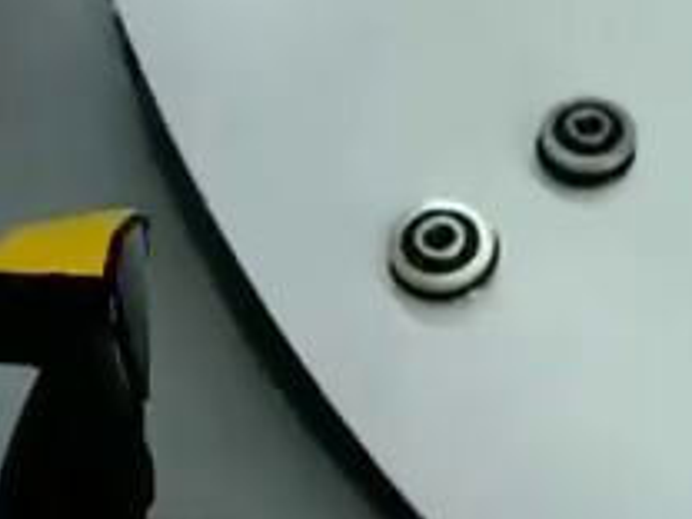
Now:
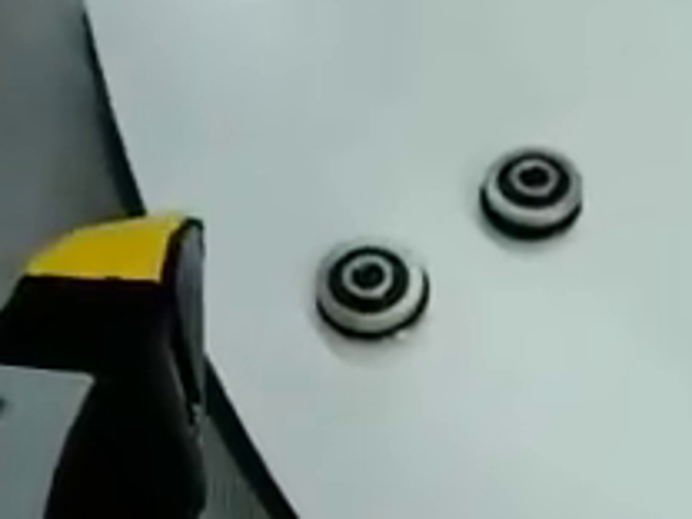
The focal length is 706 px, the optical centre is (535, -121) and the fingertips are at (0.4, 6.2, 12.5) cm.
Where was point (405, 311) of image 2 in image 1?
[477, 270]
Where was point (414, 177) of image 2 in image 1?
[470, 136]
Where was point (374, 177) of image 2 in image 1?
[431, 140]
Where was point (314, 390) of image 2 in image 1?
[395, 355]
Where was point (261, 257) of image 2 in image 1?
[334, 227]
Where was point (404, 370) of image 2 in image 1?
[478, 331]
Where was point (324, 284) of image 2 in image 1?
[397, 247]
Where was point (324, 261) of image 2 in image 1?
[395, 225]
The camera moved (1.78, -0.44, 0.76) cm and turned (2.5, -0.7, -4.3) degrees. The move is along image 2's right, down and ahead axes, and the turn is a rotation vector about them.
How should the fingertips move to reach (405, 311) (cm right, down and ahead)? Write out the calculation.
Same point in image 1: (477, 270)
Lens distortion: too large to triangulate
Estimated depth ≈ 21.8 cm
Right of the camera ≈ -4.7 cm
Down from the camera ≈ 15.7 cm
From the fingertips = (right, down, depth) - fingertips = (-4.7, 15.7, 21.8) - (0.4, 6.2, 12.5) = (-5.1, 9.5, 9.3) cm
Would the fingertips close on that exact spot? no
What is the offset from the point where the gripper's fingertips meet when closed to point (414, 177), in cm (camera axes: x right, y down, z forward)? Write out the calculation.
Same point in image 1: (470, 136)
Lens distortion: too large to triangulate
Estimated depth ≈ 29.7 cm
Right of the camera ≈ -5.5 cm
Down from the camera ≈ 13.6 cm
From the fingertips = (right, down, depth) - fingertips = (-5.5, 13.6, 29.7) - (0.4, 6.2, 12.5) = (-5.9, 7.4, 17.2) cm
Would the fingertips close on that exact spot? no
